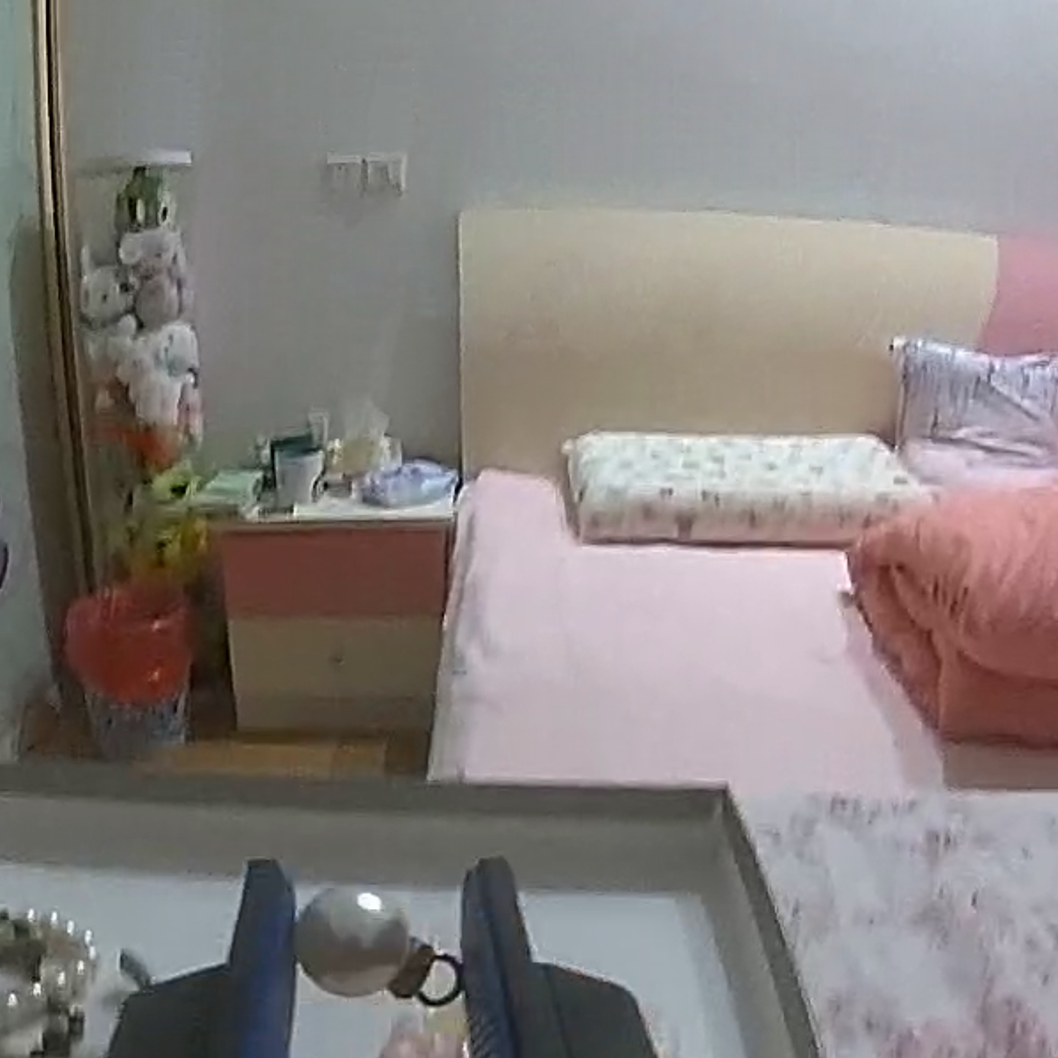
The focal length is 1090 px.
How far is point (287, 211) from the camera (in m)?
2.211
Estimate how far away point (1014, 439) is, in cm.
195.9
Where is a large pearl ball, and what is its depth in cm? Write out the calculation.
Location: (349, 933)
Endpoints: (327, 989), (375, 892)
Span in pixels = sqrt((375 - 327)^2 + (989 - 892)^2) = 108 px
Real span ≈ 1.3 cm
Distance from the camera = focal length * real span / span in pixels = 1090 * 1.3 / 108 = 13.1 cm
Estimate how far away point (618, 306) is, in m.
2.135
